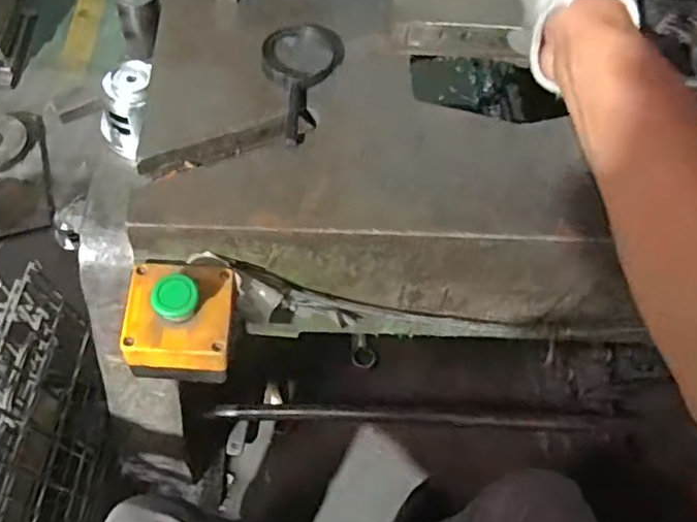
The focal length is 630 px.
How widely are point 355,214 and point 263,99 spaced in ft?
0.452

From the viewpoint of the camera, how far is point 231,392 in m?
1.178

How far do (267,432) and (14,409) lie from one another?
19.57 inches

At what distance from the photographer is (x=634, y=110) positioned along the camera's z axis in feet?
1.107

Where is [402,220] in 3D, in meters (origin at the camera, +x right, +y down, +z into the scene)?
(0.037, -0.031, 0.471)

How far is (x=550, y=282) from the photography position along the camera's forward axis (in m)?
0.539

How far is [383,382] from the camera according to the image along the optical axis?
120.3cm

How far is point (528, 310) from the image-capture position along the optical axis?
1.916ft

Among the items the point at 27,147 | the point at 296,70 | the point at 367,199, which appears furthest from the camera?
the point at 27,147

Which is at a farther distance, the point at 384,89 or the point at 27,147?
the point at 27,147

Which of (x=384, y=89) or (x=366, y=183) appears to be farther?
(x=384, y=89)

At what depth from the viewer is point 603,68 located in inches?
13.80

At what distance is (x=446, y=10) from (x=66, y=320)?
2.077ft

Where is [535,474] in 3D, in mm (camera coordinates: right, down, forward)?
(184, 214, 669)

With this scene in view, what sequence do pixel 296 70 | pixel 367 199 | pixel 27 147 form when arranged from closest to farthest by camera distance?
pixel 367 199
pixel 296 70
pixel 27 147

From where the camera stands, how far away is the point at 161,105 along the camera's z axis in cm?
50.0

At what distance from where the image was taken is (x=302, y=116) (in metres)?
0.506

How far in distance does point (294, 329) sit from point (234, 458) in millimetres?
563

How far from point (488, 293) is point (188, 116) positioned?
29.5cm

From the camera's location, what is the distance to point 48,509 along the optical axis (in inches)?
34.48

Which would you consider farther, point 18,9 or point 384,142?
point 18,9

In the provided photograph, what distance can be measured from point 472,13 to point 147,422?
620 mm

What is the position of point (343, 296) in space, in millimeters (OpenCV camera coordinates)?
(-7, 30, 552)
